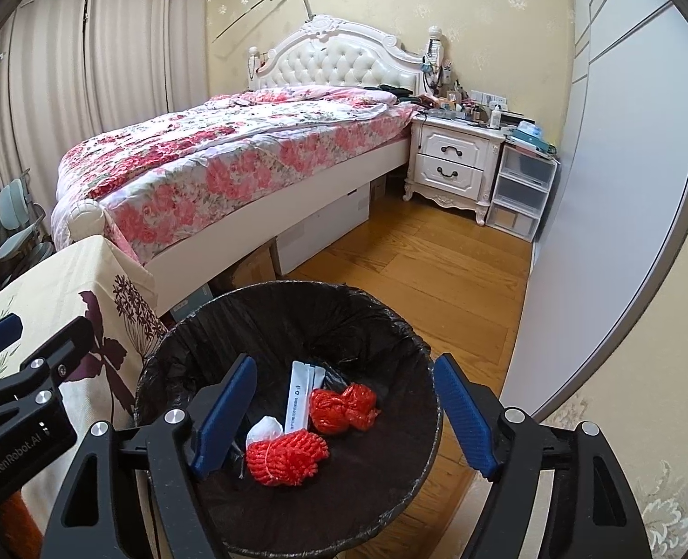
- please estimate depth for the red plastic bag near (343, 405)
Round it. Say it as you would aloud.
- Twenty-nine centimetres.
- How far does the camera sit from the white paper sachet near (298, 398)? Round it. Say it as you would aloud.
- Thirty-one centimetres.
- What's the distance to the white wad near (262, 428) from the camera position? Round it. Say it as you would aloud.
- Twenty-eight centimetres.
- Estimate the real-world distance between the white wad near (262, 428) and the bin near (393, 324). Round it. Say it as you would aloud.
- Eighteen centimetres.
